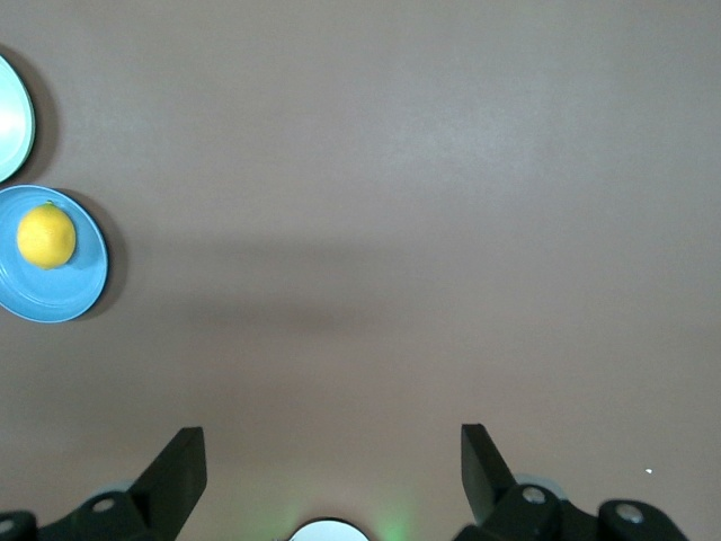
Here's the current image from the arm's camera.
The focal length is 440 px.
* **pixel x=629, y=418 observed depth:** 644 millimetres
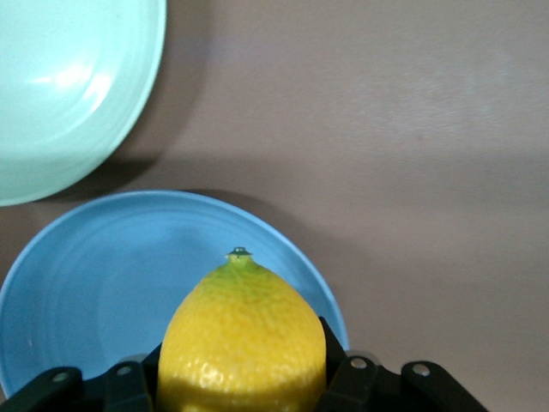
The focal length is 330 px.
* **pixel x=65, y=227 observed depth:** 181 millimetres
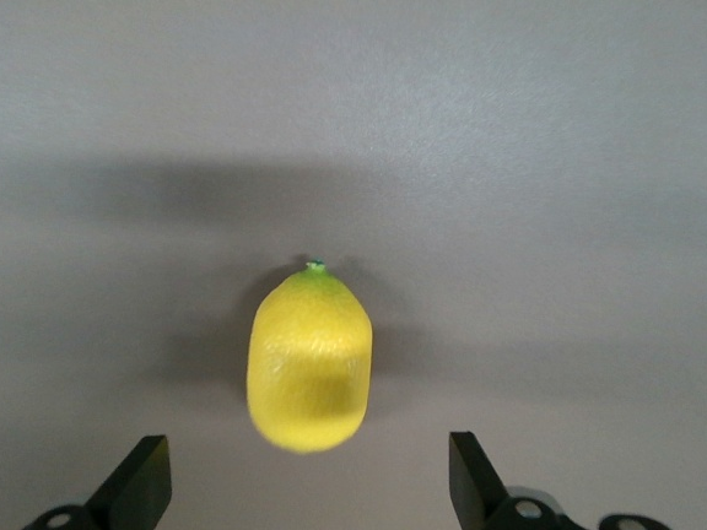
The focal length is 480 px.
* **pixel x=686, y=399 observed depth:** 272 millimetres
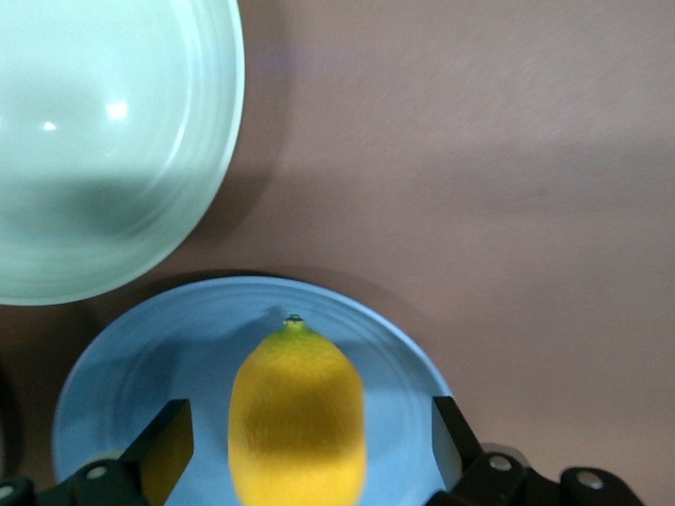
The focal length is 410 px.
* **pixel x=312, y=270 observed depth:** 201 millimetres
